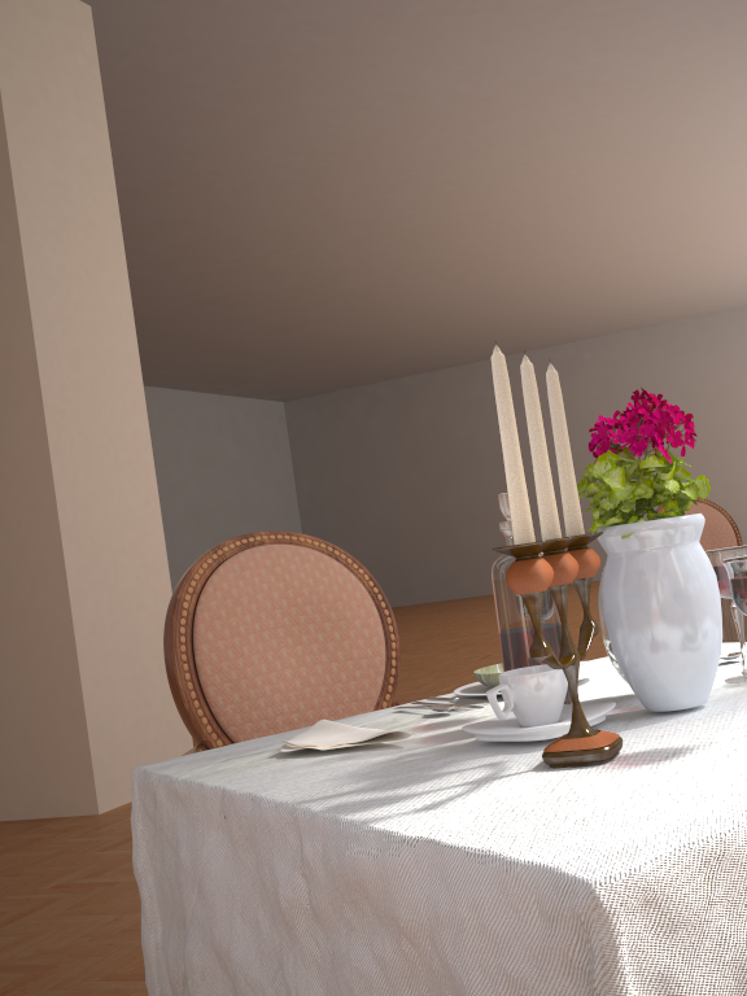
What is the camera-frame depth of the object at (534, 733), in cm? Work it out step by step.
Edges: (467, 732), (615, 706)
Actual size across the line of sight: about 13.6 cm
Apparent size = sqrt((615 - 467)^2 + (732 - 706)^2) = 150 px
Focal length: about 1150 px
Depth = focal length * actual size / apparent size = 1150 * 13.6 / 150 = 104.3 cm
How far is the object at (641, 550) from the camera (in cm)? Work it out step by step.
Edges: (637, 389), (686, 709)
Actual size across the line of sight: about 30.1 cm
Apparent size = sqrt((686 - 637)^2 + (709 - 389)^2) = 324 px
Depth = focal length * actual size / apparent size = 1150 * 30.1 / 324 = 106.8 cm
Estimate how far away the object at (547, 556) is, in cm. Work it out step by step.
Edges: (497, 348), (574, 767)
Actual size across the line of sight: about 33.5 cm
Apparent size = sqrt((574 - 497)^2 + (767 - 348)^2) = 426 px
Depth = focal length * actual size / apparent size = 1150 * 33.5 / 426 = 90.4 cm
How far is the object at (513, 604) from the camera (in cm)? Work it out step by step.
Edges: (505, 492), (524, 668)
Actual size across the line of sight: about 17.5 cm
Apparent size = sqrt((524 - 505)^2 + (668 - 492)^2) = 177 px
Depth = focal length * actual size / apparent size = 1150 * 17.5 / 177 = 113.7 cm
